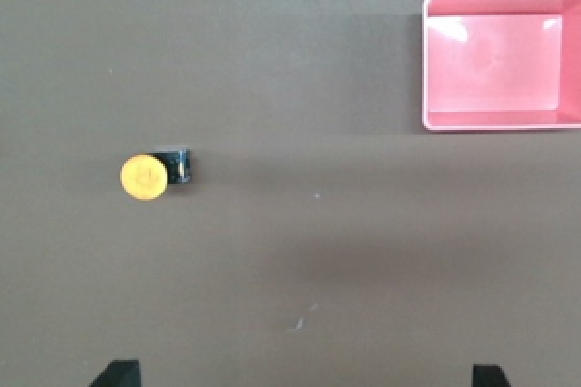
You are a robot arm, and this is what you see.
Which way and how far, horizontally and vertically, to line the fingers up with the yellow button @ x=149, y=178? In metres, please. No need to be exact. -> 0.15 metres left; 0.02 metres up.
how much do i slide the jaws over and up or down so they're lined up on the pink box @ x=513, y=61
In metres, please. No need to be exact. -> 0.17 metres right; 0.12 metres up.
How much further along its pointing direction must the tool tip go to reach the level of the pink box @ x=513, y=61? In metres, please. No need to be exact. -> 0.38 metres.
